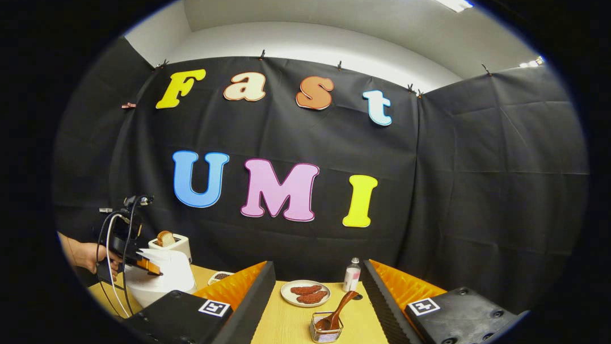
| which farther point (299, 297) vs point (237, 232) | point (237, 232) |
| point (188, 290) z-depth | 27.9 cm |
| range to point (337, 307) | 35.6 cm |
| sensor-to-point (359, 134) distance | 95.2 cm |
